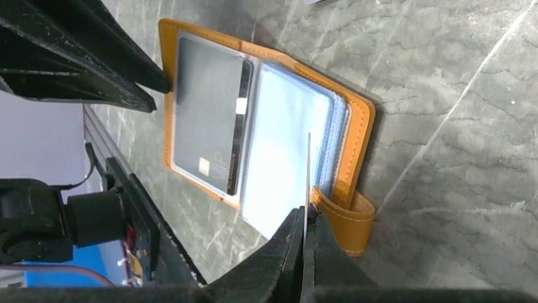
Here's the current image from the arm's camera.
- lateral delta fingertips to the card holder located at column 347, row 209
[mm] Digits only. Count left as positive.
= -16
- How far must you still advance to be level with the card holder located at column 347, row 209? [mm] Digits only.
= 21
